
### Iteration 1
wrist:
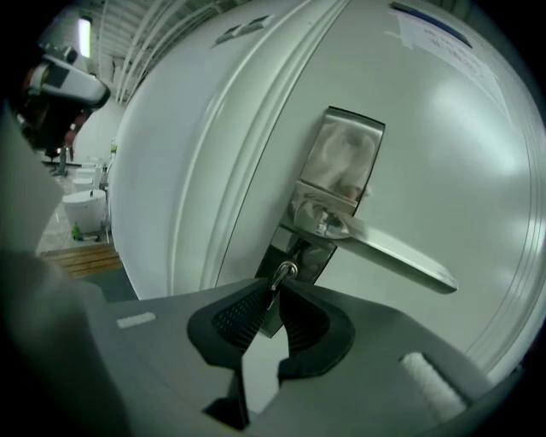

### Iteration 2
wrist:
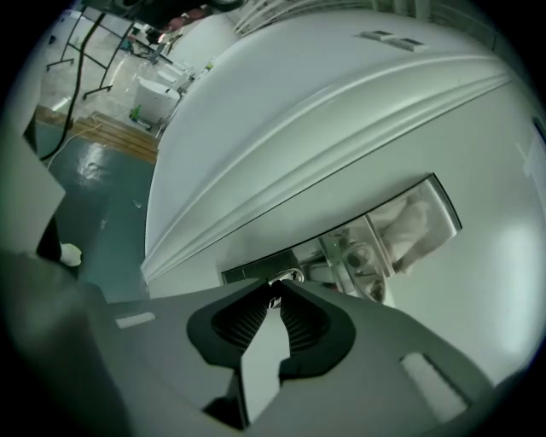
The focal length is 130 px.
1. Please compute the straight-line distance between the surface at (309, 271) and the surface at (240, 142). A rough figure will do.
0.24 metres
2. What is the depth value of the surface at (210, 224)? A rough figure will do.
0.24 metres
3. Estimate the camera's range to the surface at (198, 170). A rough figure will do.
0.27 metres
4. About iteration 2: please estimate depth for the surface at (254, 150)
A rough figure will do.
0.18 metres
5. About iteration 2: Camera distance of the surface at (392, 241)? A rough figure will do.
0.09 metres
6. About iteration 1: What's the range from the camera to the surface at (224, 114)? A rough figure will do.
0.15 metres
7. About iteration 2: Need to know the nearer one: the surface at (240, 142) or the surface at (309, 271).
the surface at (309, 271)
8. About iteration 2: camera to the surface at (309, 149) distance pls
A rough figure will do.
0.15 metres
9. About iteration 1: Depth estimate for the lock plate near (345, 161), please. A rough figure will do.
0.11 metres
